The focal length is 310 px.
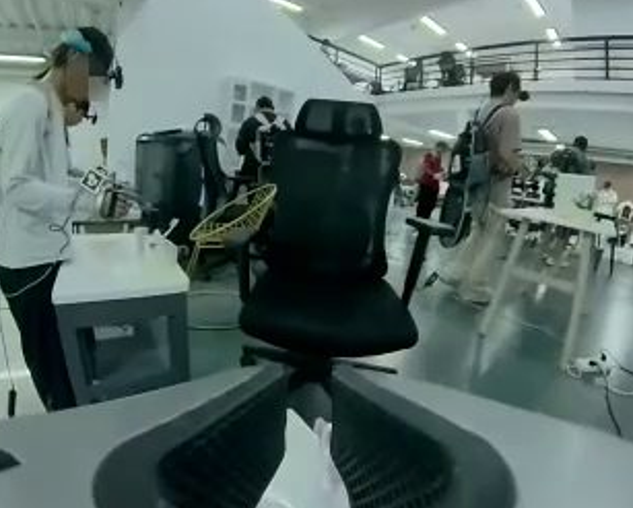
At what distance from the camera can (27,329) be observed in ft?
2.54

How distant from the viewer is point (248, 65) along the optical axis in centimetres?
325.4

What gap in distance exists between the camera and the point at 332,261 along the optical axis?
1208 millimetres

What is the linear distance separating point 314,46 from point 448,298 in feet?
12.20

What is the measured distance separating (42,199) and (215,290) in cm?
135.5

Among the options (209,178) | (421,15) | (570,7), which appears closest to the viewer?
(209,178)

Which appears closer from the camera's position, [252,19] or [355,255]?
[355,255]

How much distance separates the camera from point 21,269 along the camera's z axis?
730mm

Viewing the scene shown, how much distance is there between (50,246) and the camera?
794 millimetres

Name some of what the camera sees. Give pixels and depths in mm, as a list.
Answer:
- office chair [328,236]: 1192 mm

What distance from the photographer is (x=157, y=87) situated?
2.60 meters

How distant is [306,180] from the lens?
1.17m

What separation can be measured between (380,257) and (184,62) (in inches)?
117.28

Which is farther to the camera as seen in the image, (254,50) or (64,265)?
(254,50)

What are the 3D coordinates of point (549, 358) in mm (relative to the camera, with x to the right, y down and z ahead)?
(1277, 603, 1483)

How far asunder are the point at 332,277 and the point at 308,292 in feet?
0.57

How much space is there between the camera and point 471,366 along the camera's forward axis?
1.45 meters

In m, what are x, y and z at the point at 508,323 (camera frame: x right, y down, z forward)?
(1.260, 0.478, 1.887)
